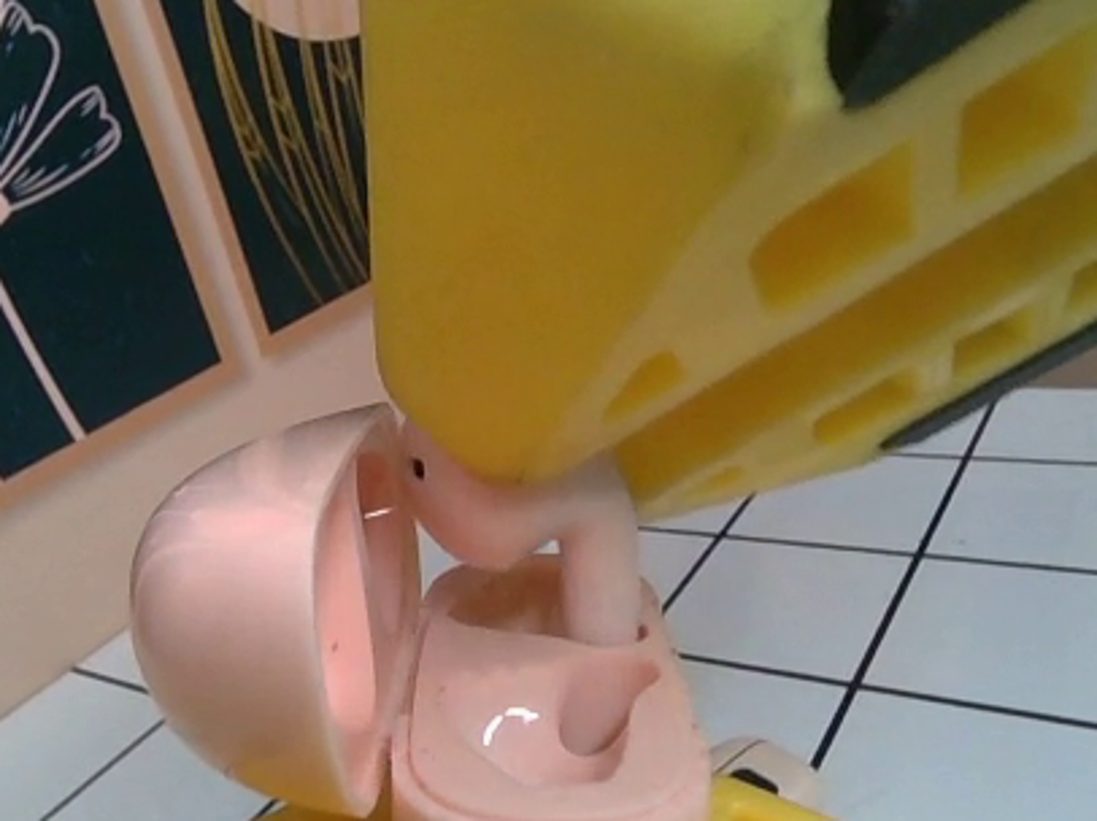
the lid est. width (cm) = 2.1
